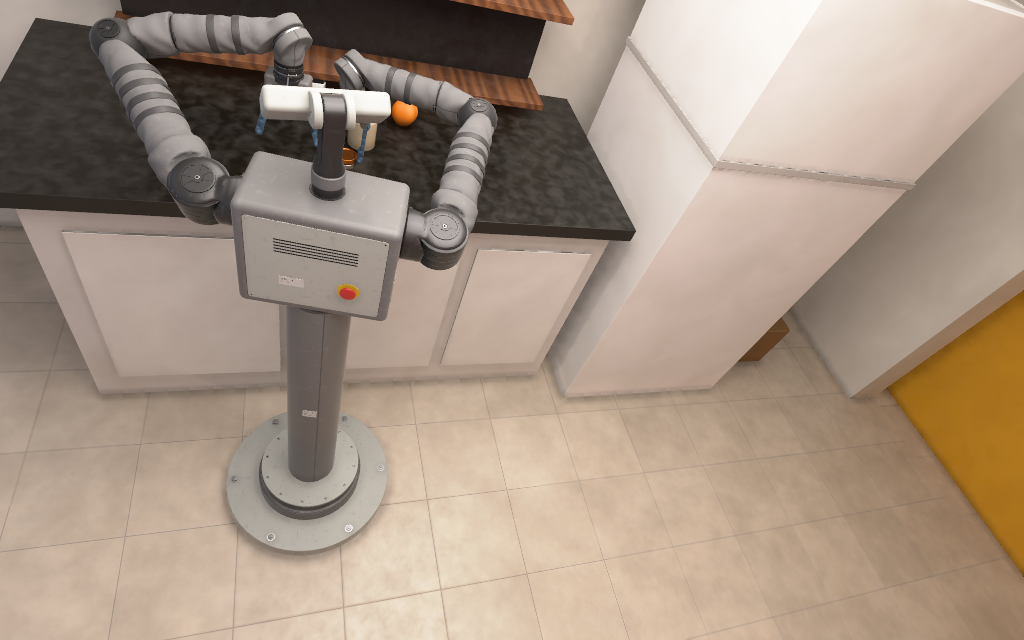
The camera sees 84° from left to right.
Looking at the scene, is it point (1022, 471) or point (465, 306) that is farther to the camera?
point (1022, 471)

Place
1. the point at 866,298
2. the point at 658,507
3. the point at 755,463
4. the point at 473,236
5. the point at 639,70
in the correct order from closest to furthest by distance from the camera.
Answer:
the point at 473,236 → the point at 639,70 → the point at 658,507 → the point at 755,463 → the point at 866,298

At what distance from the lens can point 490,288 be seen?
2066mm

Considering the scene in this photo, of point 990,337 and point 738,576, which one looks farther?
point 990,337

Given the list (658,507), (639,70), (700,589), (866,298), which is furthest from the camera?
(866,298)

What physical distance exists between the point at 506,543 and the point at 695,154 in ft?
4.944

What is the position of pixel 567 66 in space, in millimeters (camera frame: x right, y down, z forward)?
(234, -1068, 2389)

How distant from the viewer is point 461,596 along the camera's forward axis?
1.946 meters

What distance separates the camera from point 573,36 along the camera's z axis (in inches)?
90.22

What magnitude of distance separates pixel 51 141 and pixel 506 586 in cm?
190.8

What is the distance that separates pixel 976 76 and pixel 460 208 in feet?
5.178

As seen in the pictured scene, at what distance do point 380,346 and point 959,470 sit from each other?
9.974 feet

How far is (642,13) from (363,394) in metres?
1.786

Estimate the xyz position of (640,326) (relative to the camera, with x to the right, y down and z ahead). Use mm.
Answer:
(517, 26, 2282)

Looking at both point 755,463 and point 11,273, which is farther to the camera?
point 755,463

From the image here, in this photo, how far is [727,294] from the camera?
2247 millimetres

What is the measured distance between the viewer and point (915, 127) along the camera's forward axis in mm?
1746

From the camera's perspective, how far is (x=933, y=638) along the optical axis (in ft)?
7.758

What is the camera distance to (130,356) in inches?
74.90

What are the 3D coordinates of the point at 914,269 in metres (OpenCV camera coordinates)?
(2.017, -0.253, 2.842)

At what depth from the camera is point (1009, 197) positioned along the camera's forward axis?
2466mm

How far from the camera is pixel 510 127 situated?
2157mm

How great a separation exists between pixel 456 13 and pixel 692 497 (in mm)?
2155
